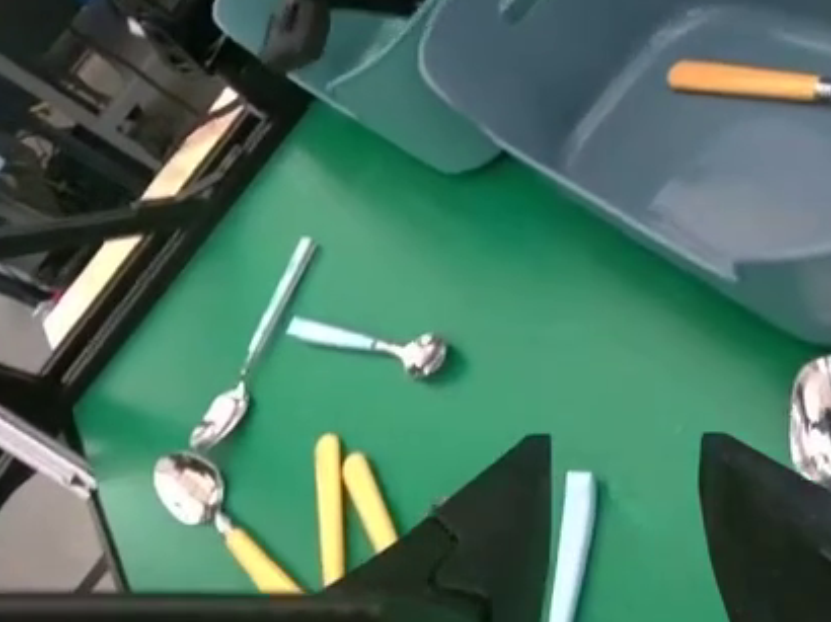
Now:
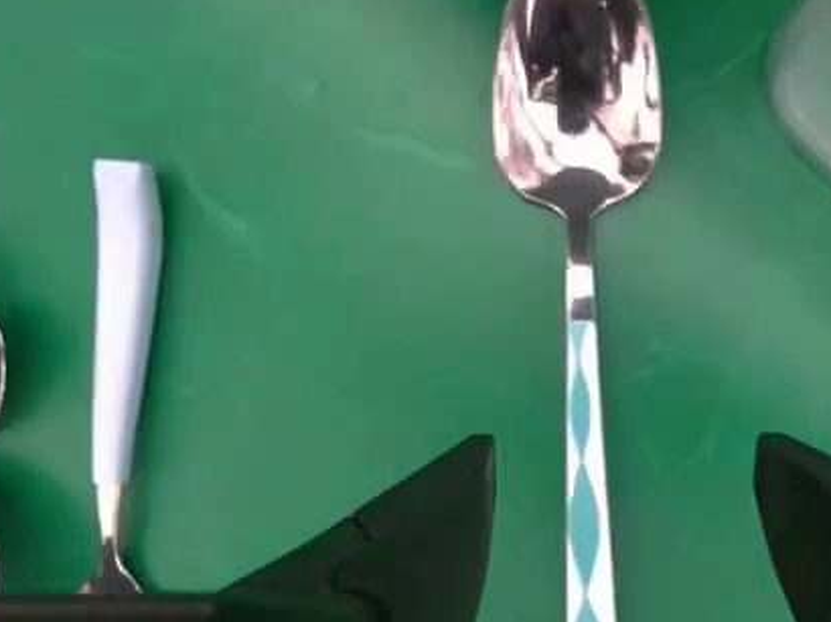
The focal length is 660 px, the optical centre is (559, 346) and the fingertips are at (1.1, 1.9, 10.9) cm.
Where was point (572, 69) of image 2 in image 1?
out of view
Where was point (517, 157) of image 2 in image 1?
[807, 464]
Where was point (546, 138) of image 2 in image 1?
[823, 453]
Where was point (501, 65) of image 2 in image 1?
[793, 413]
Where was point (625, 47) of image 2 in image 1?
out of view
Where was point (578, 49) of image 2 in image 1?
out of view
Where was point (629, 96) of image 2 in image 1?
out of view
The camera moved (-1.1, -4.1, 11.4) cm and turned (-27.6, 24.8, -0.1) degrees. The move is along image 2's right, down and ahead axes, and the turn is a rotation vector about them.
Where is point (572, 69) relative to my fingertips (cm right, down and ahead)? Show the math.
In image 1: out of view, so can't triangulate
Depth by eye ≈ 15.0 cm
Right of the camera = (x - centre x) · depth / focal length = (572 - 559) · 15.0 / 660 = 0.3 cm
Down from the camera = (y - centre y) · depth / focal length = (69 - 346) · 15.0 / 660 = -6.3 cm
Offset = (right, down, depth) - fingertips = (0.3, -6.3, 15.0) - (1.1, 1.9, 10.9) = (-0.8, -8.2, 4.1) cm
Is that point where the fingertips would close? no
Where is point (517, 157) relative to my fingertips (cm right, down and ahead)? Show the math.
In image 1: (807, 464)
Lens distortion: small
With the camera's turn undone = (807, 464) rotated by (27.6, -24.8, 0.1) degrees = (508, 136)
Disparity in y = 136 - 157 = -21 px
Pixels from centre = 136 - 346 = -210 px
Depth = (focal length · move down - pixels from centre · move ahead) / disparity = (660 · (-4.1) - (-210) · 11.4) / (-21) = (-2706 - (-2394)) / (-21) = -312 / (-21) = 14.9 cm
Right of the camera = (x - centre x) · depth / focal length = (517 - 559) · 14.9 / 660 = -0.9 cm
Down from the camera = (y - centre y) · depth / focal length = (157 - 346) · 14.9 / 660 = -4.3 cm
Offset = (right, down, depth) - fingertips = (-0.9, -4.3, 14.9) - (1.1, 1.9, 10.9) = (-2.0, -6.2, 4.0) cm
Is that point where the fingertips would close? no
